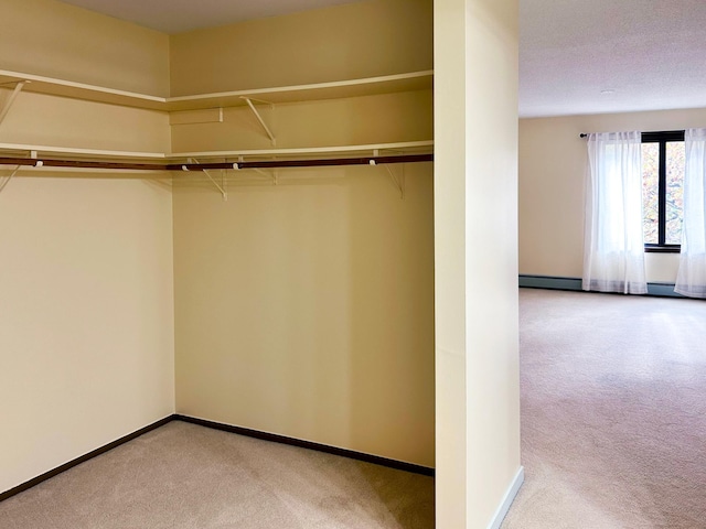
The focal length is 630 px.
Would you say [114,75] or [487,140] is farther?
[114,75]

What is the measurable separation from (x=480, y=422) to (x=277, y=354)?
146 cm

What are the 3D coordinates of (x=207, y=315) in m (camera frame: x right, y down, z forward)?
(-0.89, 0.31, 3.82)

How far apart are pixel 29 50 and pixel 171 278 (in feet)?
4.90

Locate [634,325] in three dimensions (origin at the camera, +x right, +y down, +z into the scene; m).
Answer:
(2.98, 0.65, 6.60)

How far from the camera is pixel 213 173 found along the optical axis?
12.2 feet

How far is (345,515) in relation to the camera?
2.76m

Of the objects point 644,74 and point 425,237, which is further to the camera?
point 644,74

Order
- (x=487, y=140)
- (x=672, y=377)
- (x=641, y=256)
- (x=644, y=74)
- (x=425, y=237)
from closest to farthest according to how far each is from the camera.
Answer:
(x=487, y=140), (x=425, y=237), (x=672, y=377), (x=644, y=74), (x=641, y=256)

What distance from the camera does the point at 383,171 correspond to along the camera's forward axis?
322 cm

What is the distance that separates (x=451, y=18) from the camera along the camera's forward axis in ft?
7.32

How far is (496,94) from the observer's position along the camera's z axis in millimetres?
2652

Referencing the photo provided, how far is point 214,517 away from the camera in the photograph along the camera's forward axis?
275cm

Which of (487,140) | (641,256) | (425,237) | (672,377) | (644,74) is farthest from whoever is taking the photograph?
(641,256)

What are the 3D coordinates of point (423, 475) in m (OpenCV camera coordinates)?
(0.36, 1.07, 3.17)

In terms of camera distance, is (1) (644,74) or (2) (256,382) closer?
(2) (256,382)

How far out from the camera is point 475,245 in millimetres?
2412

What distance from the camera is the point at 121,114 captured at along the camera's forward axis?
351 centimetres

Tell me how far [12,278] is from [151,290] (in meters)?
0.90

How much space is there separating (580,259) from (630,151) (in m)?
1.61

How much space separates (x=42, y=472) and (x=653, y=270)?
7.90m

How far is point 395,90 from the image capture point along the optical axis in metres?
3.12

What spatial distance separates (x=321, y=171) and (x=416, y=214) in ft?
2.02
